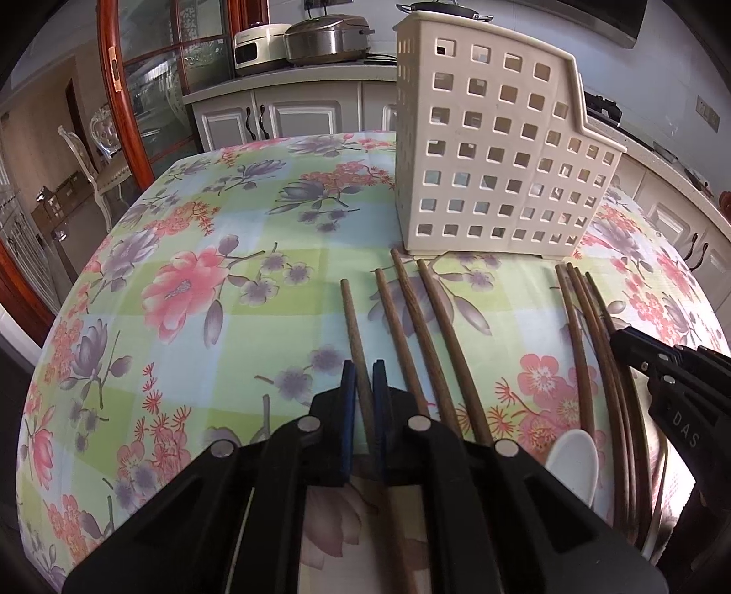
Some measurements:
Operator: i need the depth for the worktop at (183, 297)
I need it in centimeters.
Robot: 16.5 cm
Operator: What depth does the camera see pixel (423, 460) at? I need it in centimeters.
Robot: 6.3 cm
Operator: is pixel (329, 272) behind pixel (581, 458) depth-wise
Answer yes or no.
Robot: Yes
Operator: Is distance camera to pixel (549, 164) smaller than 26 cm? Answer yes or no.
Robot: Yes
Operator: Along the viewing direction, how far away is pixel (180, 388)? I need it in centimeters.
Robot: 12.5 cm
